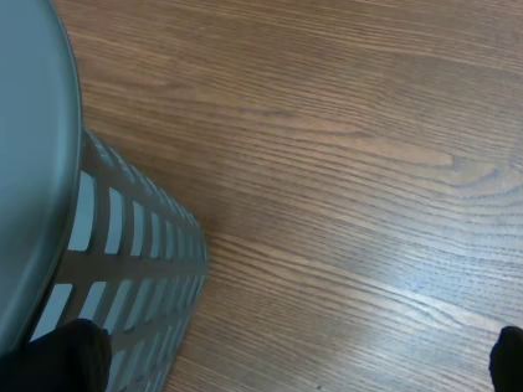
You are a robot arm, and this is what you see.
What move in the gripper's own frame would carry the fingertips to the grey basket located at <31, 212>? [centimetres] Round it.
Answer: left: 5 cm, up: 4 cm and back: 0 cm
